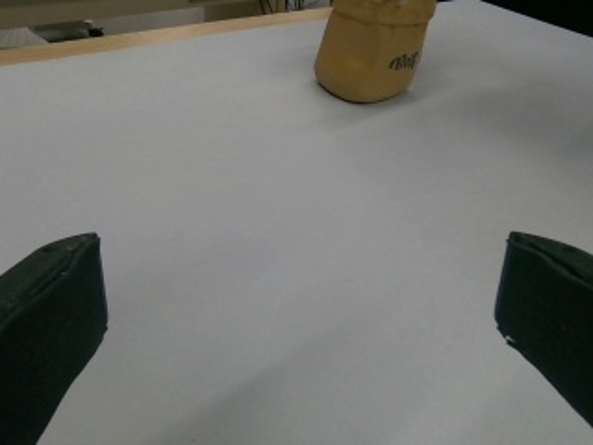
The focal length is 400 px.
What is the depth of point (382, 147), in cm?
27.5
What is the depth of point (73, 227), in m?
0.199
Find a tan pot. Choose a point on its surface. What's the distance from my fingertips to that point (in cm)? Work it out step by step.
Where the fingertips would meet: pixel (292, 249), depth ≈ 11.4 cm
Tan pot: pixel (377, 28), depth ≈ 28.2 cm
Ahead = object depth - fingertip depth = 28.2 - 11.4 = 16.8 cm
Right of the fingertips ≈ 7.4 cm
Down from the fingertips ≈ -14.4 cm
Total distance = √(ahead² + right² + down²) = √(16.8² + 7.4² + (-14.4)²) = 23.3 cm
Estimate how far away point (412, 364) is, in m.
0.158
